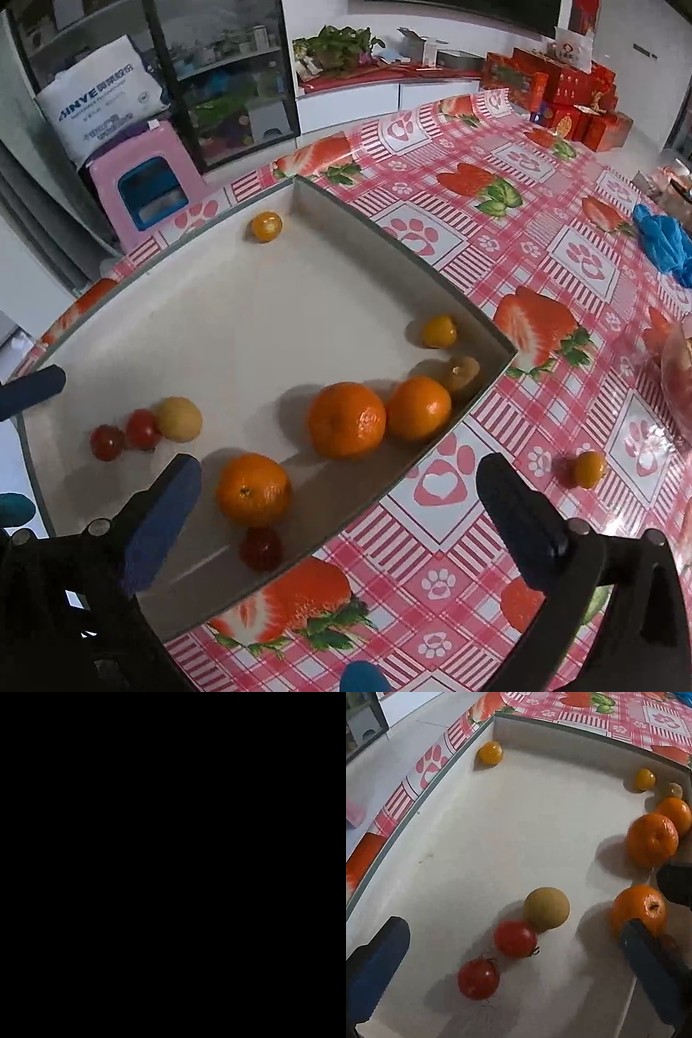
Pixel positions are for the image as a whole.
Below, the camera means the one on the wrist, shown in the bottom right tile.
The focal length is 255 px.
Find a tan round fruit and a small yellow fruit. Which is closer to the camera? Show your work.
Tan round fruit: pixel (546, 908), depth ≈ 14.3 cm
Small yellow fruit: pixel (489, 752), depth ≈ 23.6 cm
Compare the depths: 14.3 < 23.6
Answer: tan round fruit
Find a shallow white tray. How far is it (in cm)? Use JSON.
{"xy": [495, 828], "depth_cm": 20.4}
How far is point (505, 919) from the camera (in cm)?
16.3
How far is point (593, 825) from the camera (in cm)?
20.3
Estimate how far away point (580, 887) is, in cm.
17.4
